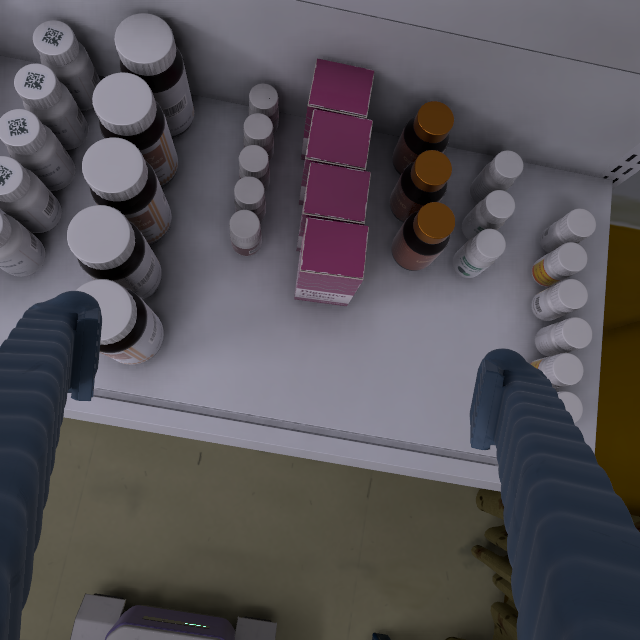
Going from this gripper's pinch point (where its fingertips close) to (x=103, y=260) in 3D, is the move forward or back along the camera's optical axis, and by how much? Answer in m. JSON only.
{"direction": "forward", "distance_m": 0.140}

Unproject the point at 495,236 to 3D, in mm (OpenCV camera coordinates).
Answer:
(162, -77, 532)

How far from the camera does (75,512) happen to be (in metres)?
1.60

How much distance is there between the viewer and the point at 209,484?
1648 millimetres

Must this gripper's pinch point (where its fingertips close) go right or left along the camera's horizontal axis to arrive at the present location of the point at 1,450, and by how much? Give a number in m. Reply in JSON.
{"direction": "left", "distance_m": 0.051}

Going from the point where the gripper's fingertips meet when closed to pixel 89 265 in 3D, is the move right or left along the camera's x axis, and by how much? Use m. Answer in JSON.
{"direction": "left", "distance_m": 0.164}

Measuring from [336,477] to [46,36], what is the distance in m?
1.40

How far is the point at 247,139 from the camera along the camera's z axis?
1.812ft

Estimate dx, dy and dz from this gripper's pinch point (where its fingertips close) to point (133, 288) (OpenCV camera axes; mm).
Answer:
(-150, -51, 209)

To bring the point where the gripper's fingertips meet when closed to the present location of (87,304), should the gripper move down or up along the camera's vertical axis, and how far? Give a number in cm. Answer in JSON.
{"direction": "up", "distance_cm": 3.1}

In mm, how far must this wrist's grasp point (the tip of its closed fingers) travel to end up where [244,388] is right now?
257

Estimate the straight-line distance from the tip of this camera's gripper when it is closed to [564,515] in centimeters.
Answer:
18.8

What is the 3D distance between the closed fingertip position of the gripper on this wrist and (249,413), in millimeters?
257

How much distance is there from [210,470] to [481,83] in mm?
1388

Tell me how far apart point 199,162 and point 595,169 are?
1.371ft

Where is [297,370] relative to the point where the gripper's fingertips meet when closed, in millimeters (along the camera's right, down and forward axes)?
(-7, 25, 256)

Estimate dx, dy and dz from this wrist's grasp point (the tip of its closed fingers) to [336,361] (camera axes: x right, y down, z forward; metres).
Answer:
(0.031, 0.017, 0.261)

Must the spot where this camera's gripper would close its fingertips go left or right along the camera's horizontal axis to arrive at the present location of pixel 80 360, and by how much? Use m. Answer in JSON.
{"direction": "left", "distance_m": 0.090}

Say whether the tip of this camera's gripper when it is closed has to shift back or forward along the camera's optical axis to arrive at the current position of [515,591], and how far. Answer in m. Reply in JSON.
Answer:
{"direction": "back", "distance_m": 0.160}

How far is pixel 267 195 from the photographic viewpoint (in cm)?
58.9
